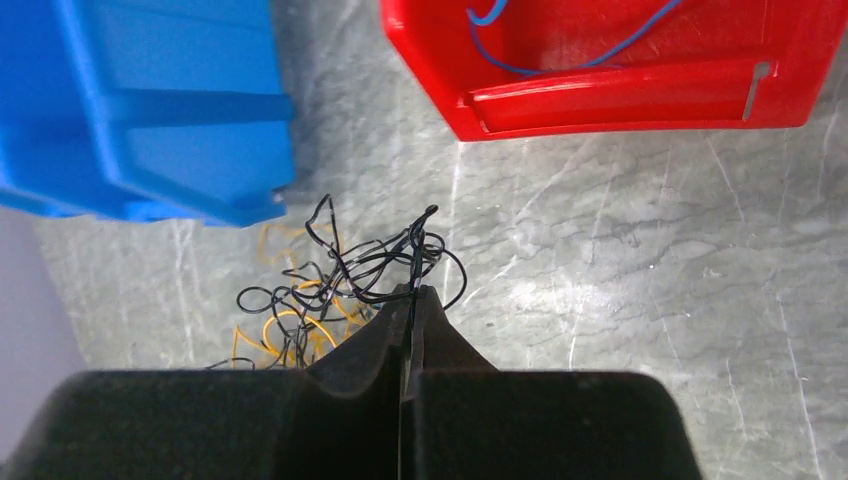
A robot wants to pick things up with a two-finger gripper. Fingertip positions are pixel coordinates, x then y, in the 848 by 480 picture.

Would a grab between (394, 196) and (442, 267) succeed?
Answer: Yes

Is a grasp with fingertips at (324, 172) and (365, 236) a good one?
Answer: No

